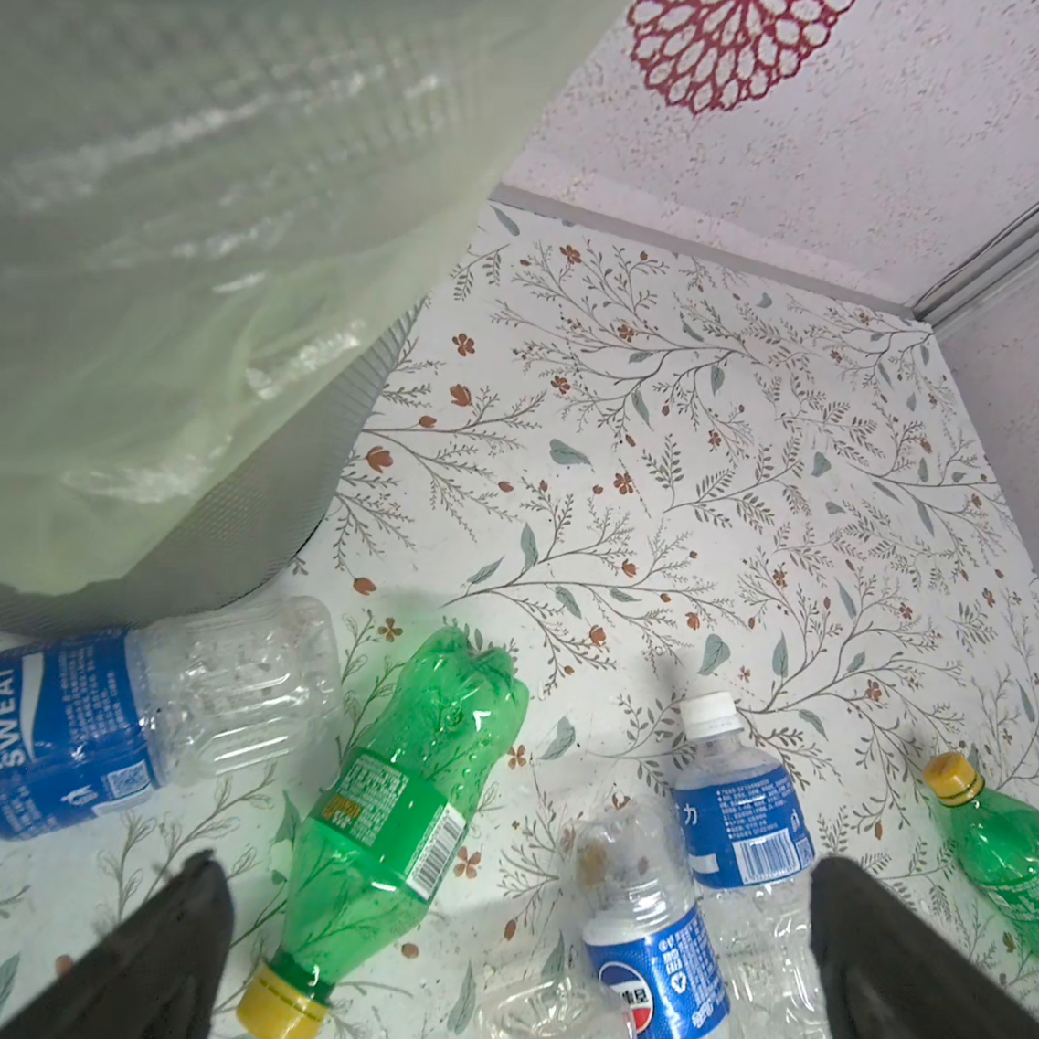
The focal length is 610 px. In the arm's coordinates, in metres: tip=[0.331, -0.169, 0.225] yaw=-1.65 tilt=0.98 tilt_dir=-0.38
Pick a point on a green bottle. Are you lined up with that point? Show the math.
Green bottle: pixel (382, 832)
Where the gripper would land if lowered vertically: (365, 871)
Offset right in the picture ≈ 0.004 m
Offset up in the picture ≈ 0.012 m
Picture right, in the arm's axes = (cos(yaw), sin(yaw)) = (cos(-1.65), sin(-1.65)) = (-0.079, -0.997)
Picture up, in the arm's axes = (-sin(yaw), cos(yaw)) = (0.997, -0.079)
Move = offset right × picture right + offset up × picture up = 0.004 × (-0.079, -0.997) + 0.012 × (0.997, -0.079) = (0.012, -0.005) m
Goal = tip + move = (0.331, -0.169) + (0.012, -0.005) = (0.343, -0.174) m
Length of the move = √(0.012² + (-0.005)²) = 0.013 m
Lined up (within 0.02 m)? 0.013 < 0.02, so yes
